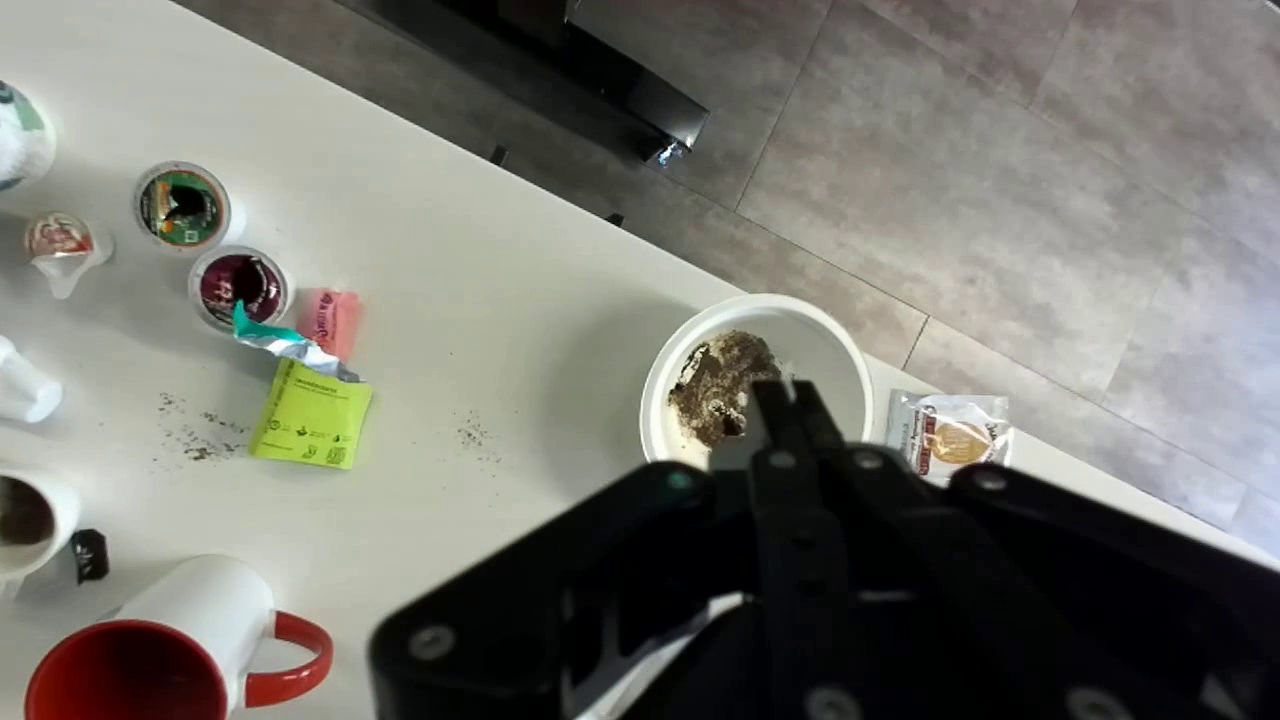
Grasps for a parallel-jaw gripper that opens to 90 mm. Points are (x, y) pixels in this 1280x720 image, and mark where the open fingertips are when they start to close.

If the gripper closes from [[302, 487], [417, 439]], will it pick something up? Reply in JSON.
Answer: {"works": false, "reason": "slips"}

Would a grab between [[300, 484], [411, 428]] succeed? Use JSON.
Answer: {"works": false, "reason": "slips"}

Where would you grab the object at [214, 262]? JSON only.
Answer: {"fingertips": [[198, 337], [317, 266]]}

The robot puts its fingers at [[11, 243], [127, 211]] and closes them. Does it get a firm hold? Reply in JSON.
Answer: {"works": true}

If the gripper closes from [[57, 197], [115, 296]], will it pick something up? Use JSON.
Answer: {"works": true}

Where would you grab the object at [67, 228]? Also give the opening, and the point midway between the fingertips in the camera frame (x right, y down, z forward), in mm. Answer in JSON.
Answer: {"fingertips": [[17, 212], [132, 280]], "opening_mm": 66, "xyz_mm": [-323, -65, 417]}

